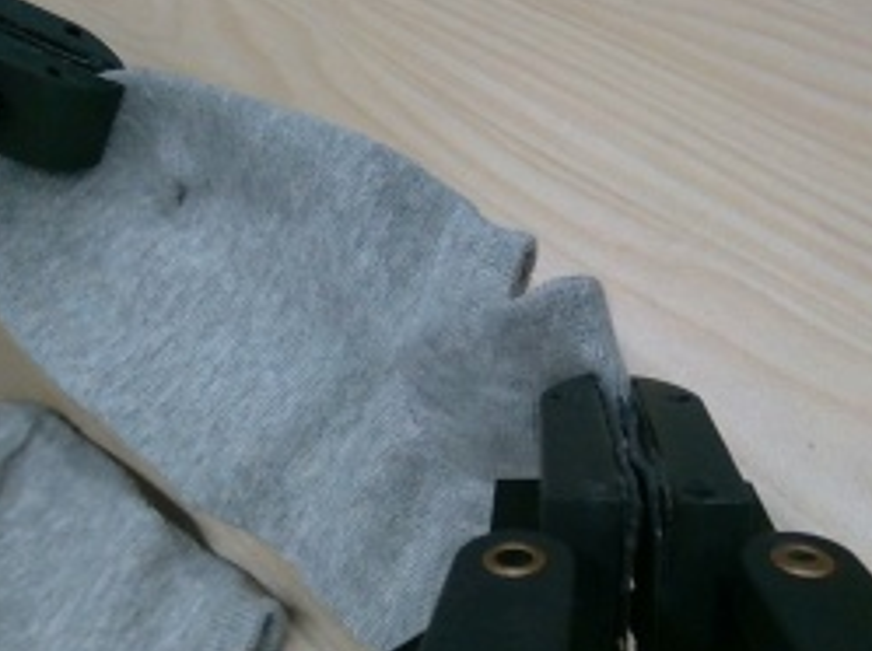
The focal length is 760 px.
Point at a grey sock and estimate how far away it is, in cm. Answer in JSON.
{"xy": [257, 292], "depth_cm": 15.7}
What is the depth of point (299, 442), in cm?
15.1
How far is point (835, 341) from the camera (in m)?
0.18
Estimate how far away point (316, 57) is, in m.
0.24
